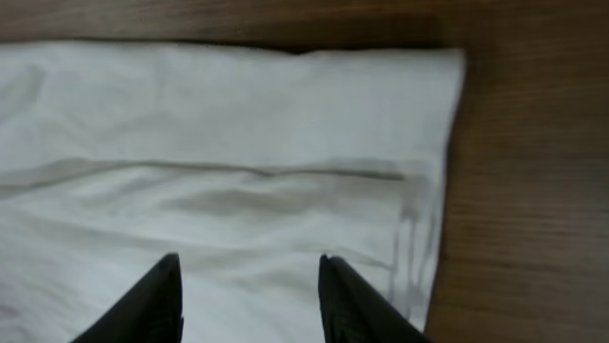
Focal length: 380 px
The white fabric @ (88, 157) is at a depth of 8.9 in.
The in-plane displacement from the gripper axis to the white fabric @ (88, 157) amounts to 4.0 in to the left and 1.4 in down.
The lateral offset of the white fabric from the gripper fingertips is 4.0 in to the left.
